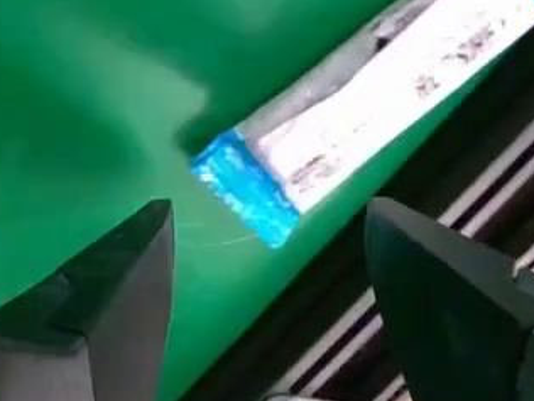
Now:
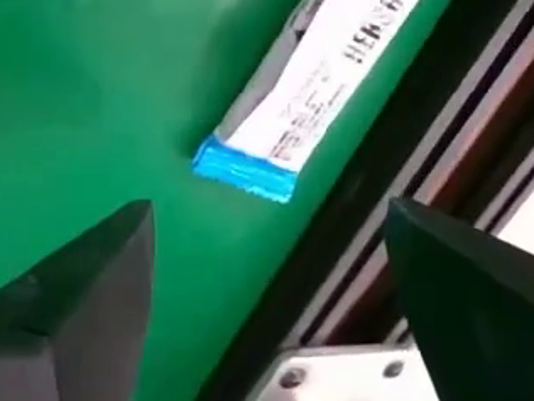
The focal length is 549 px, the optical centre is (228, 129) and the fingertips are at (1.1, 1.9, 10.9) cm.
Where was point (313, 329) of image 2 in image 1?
[306, 379]
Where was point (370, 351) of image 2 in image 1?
out of view
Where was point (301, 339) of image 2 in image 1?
[292, 387]
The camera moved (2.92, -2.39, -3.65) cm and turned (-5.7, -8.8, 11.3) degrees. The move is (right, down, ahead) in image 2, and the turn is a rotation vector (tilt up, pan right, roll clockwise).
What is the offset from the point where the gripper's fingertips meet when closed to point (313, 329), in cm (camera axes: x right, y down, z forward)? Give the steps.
Same point in image 1: (306, 379)
Lens distortion: small
With the camera's turn undone = (306, 379) rotated by (5.7, 8.8, -11.3) degrees = (432, 296)
Disparity in x = 432 - 313 = 119 px
Pixels from centre = 432 - 228 = 204 px
Depth = (focal length × move right - pixels from centre × move ahead) / disparity = (549 × 2.92 - 204 × (-3.65)) / 119 = (1603.08 - (-744.6)) / 119 = 2347.68 / 119 = 19.7 cm
Right of the camera = (x - centre x) × depth / focal length = (313 - 228) × 19.7 / 549 = 3.1 cm
Down from the camera = (y - centre y) × depth / focal length = (329 - 129) × 19.7 / 549 = 7.2 cm
From the fingertips = (right, down, depth) - fingertips = (3.1, 7.2, 19.7) - (1.1, 1.9, 10.9) = (2.0, 5.3, 8.8) cm
Between the fingers? no
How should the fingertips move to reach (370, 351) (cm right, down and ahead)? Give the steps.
Same point in image 1: out of view, so can't triangulate
Depth by eye ≈ 21.1 cm
Right of the camera = (x - centre x) × depth / focal length = (370 - 228) × 21.1 / 549 = 5.5 cm
Down from the camera = (y - centre y) × depth / focal length = (351 - 129) × 21.1 / 549 = 8.5 cm
From the fingertips = (right, down, depth) - fingertips = (5.5, 8.5, 21.1) - (1.1, 1.9, 10.9) = (4.4, 6.6, 10.2) cm
Between the fingers? no
